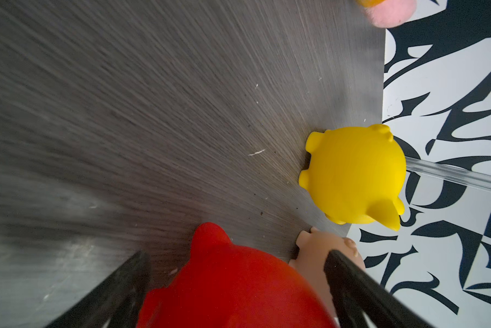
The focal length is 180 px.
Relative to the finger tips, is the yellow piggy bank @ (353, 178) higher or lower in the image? In the image, the yellow piggy bank @ (353, 178) appears higher than the finger tips.
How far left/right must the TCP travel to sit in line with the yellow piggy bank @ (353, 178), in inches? 5.0 in right, approximately.
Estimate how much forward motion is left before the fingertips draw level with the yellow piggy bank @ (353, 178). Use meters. Approx. 0.102 m.
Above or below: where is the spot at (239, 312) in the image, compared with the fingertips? In the image, the spot at (239, 312) is below the fingertips.
